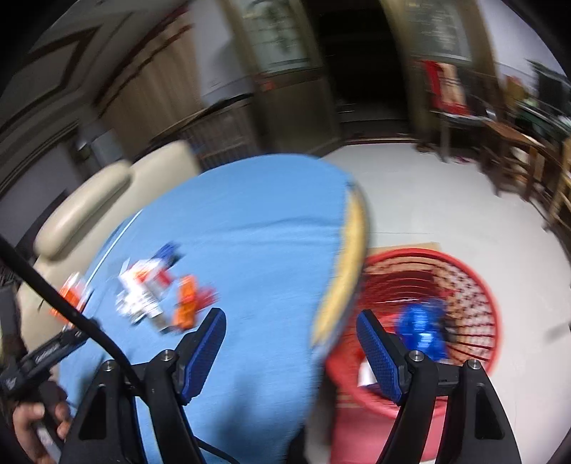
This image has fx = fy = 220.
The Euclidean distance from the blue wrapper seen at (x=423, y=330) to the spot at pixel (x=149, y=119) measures 13 ft.
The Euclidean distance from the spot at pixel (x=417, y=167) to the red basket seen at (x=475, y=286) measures 6 ft.
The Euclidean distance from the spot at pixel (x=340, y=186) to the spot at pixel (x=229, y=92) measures 9 ft.
